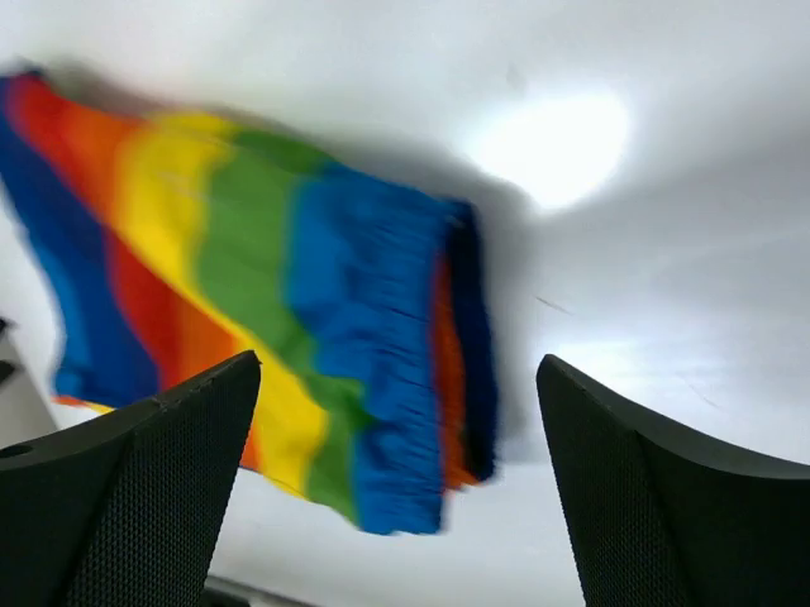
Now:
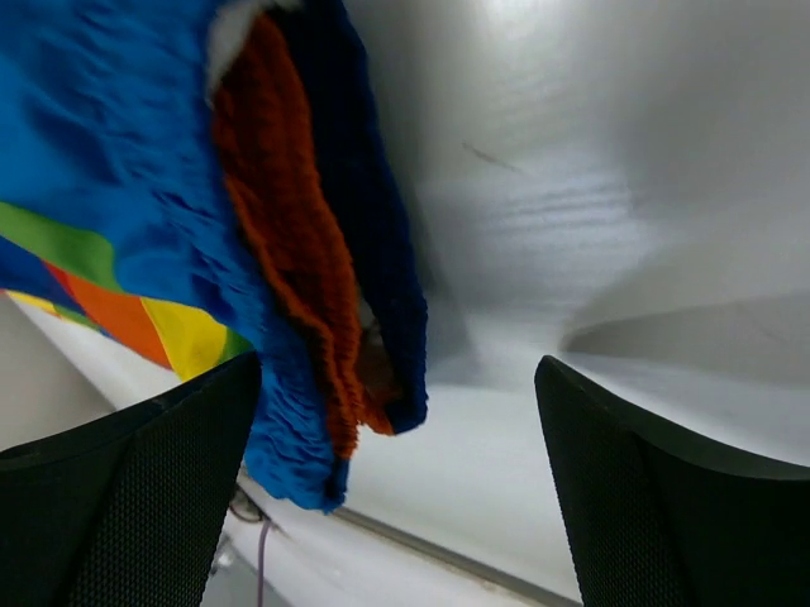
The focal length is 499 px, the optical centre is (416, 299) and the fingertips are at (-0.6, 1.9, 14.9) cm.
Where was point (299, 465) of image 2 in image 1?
[419, 497]
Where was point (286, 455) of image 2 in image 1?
[407, 491]
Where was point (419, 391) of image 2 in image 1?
[489, 451]
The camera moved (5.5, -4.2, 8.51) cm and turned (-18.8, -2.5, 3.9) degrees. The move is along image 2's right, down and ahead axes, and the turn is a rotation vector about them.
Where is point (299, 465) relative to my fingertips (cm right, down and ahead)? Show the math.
Match in image 1: (419, 497)
Lens distortion: small
With the camera's turn undone = (419, 497) rotated by (18.8, 2.5, -3.9) degrees = (447, 323)
Shift in x = 447 - 299 = 148 px
Pixels from centre = 447 - 416 = 31 px
Depth = (focal length × move right - pixels from centre × move ahead) / shift = (499 × 5.5 - 31 × 8.51) / 148 = (2744.5 - 263.81) / 148 = 2480.69 / 148 = 16.8 cm
Right of the camera = (x - centre x) × depth / focal length = (299 - 416) × 16.8 / 499 = -3.9 cm
Down from the camera = (y - centre y) × depth / focal length = (465 - 299) × 16.8 / 499 = 5.6 cm
Offset = (right, down, depth) - fingertips = (-3.9, 5.6, 16.8) - (-0.6, 1.9, 14.9) = (-3.3, 3.7, 1.9) cm
Between the fingers? no
